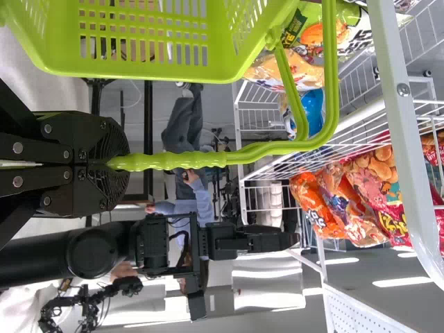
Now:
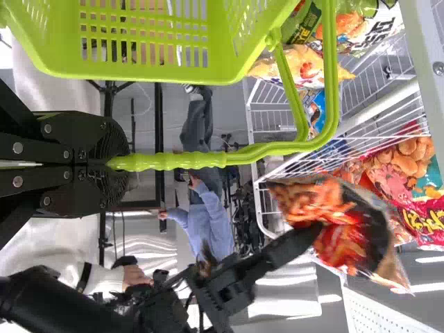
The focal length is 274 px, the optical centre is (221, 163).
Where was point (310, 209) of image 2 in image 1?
moved
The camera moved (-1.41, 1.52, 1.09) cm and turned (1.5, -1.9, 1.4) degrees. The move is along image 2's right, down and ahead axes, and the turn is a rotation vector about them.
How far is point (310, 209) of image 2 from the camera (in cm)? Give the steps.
Match in image 1: it moved, so can't triangulate
Depth ≈ 31.9 cm
